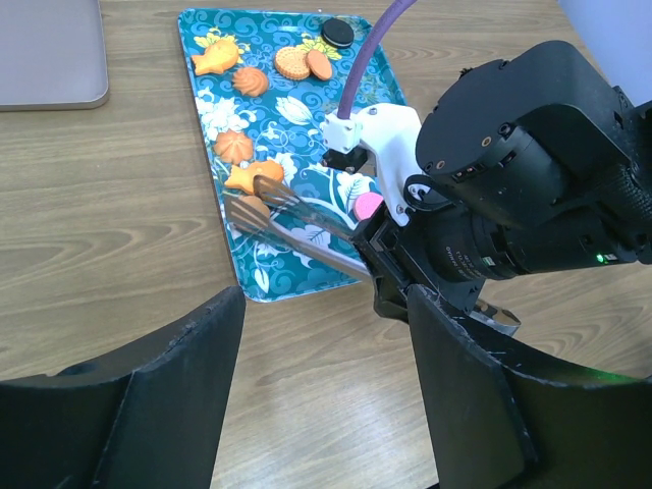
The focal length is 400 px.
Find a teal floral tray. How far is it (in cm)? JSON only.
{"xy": [281, 119], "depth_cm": 46.1}
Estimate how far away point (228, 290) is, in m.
0.14
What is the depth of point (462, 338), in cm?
9.3
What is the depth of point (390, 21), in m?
0.20
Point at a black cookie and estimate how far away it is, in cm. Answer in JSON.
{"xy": [336, 31], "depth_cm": 53.5}
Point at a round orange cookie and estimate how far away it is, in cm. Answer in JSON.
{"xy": [290, 63], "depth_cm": 48.4}
